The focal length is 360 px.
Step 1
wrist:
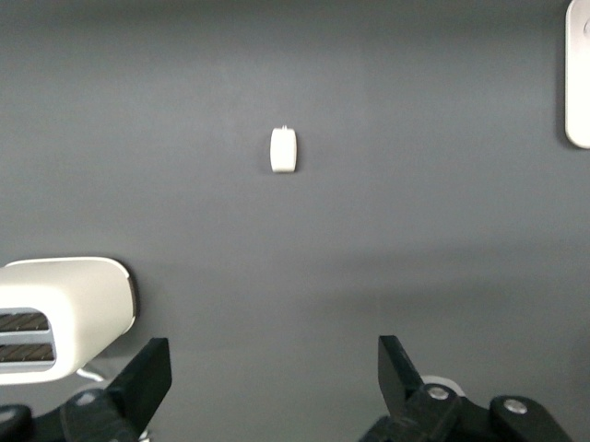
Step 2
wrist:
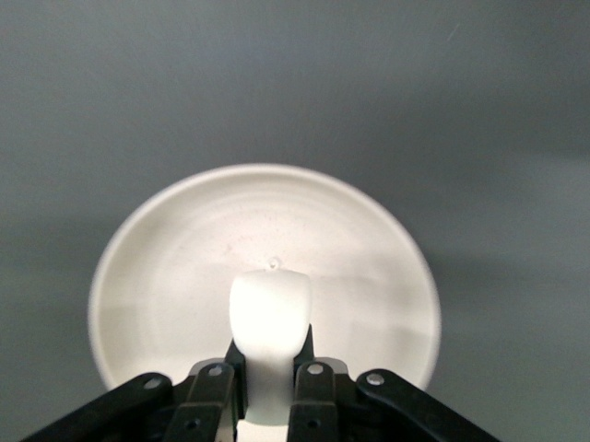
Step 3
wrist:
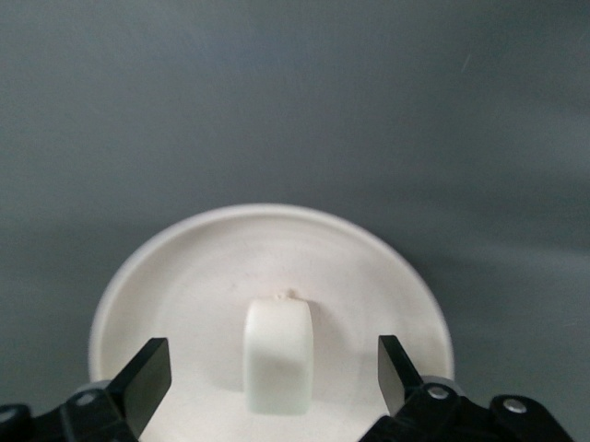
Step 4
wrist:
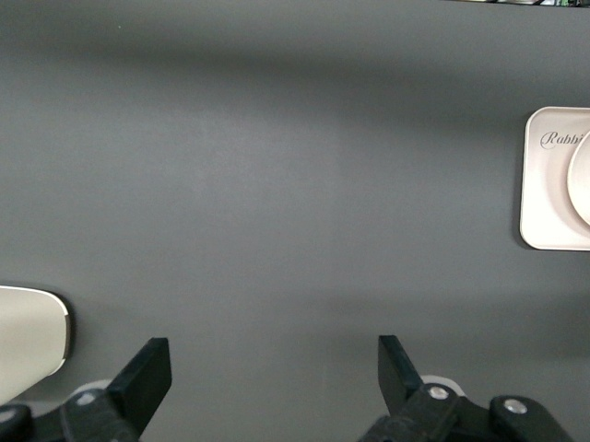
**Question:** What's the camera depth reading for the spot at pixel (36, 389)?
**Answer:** 573 millimeters.

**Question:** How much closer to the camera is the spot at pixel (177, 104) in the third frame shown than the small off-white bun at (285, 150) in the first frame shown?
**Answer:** 337 millimeters.

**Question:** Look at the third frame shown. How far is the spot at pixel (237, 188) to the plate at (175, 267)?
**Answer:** 56 millimeters.

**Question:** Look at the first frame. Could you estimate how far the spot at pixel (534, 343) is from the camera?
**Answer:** 593 millimeters.

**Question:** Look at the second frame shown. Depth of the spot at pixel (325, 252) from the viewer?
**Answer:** 215 millimeters.

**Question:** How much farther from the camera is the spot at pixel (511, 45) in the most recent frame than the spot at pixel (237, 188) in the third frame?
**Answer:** 355 millimeters.

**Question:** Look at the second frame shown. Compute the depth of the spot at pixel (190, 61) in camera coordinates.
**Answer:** 197 millimeters.

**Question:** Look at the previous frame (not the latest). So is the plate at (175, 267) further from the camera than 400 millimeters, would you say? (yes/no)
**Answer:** No.

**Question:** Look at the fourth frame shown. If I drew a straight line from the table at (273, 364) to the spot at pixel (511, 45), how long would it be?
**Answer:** 627 millimeters.

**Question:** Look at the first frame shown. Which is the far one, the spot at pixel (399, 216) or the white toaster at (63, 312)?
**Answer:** The spot at pixel (399, 216).

